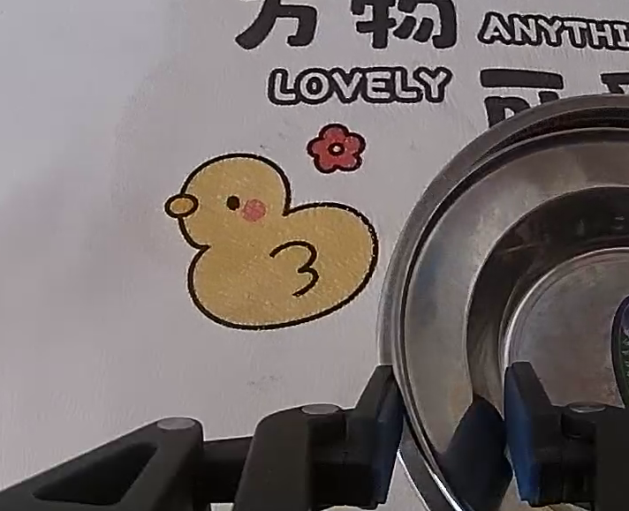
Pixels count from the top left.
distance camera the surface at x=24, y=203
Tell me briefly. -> The camera is 0.229 meters from the surface at x=24, y=203.
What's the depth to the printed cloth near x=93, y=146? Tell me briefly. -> Its depth is about 0.234 meters.
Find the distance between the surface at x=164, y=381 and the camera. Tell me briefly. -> Its depth is about 0.210 meters.
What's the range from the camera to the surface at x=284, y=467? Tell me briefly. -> 0.085 meters or so.
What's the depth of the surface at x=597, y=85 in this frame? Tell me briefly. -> About 0.233 meters.
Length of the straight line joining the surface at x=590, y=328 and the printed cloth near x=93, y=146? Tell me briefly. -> They're about 0.181 meters apart.
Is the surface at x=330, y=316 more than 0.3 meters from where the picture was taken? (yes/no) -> no
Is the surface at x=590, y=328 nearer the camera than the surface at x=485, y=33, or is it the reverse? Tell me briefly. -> The surface at x=590, y=328 sits closer.
